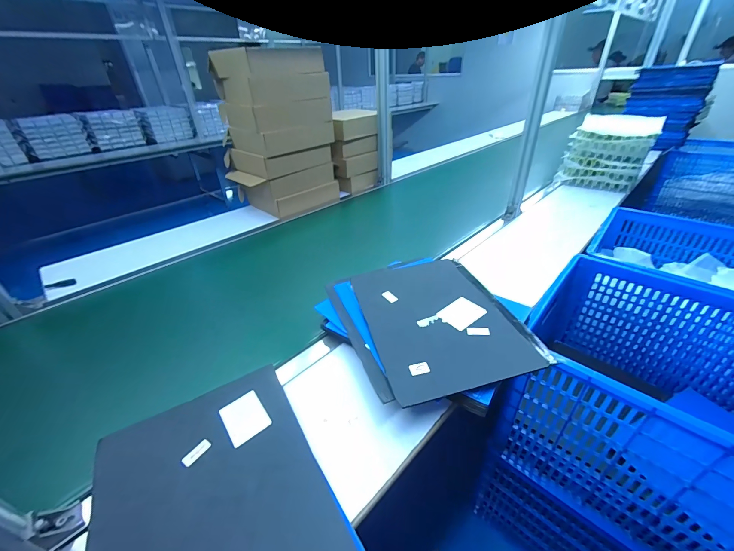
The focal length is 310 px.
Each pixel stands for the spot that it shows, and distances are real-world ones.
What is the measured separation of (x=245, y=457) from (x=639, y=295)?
1033 mm

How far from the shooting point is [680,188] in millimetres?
2004

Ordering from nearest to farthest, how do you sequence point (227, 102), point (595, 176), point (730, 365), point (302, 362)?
point (302, 362) → point (730, 365) → point (227, 102) → point (595, 176)

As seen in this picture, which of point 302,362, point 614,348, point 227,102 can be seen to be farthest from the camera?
point 227,102

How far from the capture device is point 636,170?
1.306 m

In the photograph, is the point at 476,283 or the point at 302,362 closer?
the point at 302,362

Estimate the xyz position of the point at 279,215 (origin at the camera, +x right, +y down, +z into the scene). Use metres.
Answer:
(-0.357, -0.242, 1.272)

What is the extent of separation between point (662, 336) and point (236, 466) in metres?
1.097

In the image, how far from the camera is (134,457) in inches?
17.85

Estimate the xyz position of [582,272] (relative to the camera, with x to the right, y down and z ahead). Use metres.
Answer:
(0.632, -0.008, 0.917)

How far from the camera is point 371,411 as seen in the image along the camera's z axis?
531mm

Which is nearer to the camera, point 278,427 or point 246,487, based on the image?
point 246,487

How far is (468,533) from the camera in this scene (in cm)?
105.9

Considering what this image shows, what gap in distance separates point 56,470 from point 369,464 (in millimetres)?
1036

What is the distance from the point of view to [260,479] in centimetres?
43.7

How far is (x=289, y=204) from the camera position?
1.298 meters

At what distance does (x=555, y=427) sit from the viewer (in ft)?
2.261

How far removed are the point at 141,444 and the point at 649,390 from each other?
1227 millimetres

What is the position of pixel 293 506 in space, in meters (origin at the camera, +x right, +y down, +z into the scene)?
(-0.097, 0.304, 0.409)

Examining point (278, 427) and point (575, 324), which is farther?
point (575, 324)

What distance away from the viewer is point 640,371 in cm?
94.3

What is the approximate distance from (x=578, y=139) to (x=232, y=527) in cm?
173.0

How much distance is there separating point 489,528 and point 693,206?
2.283m
